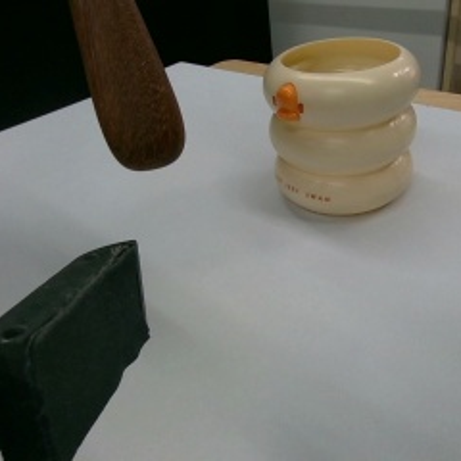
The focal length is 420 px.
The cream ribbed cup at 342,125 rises 10 centimeters from the table.
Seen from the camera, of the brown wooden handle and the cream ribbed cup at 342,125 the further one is the cream ribbed cup.
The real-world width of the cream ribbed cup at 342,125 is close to 10 centimeters.
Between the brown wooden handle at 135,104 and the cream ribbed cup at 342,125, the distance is 13 centimeters.
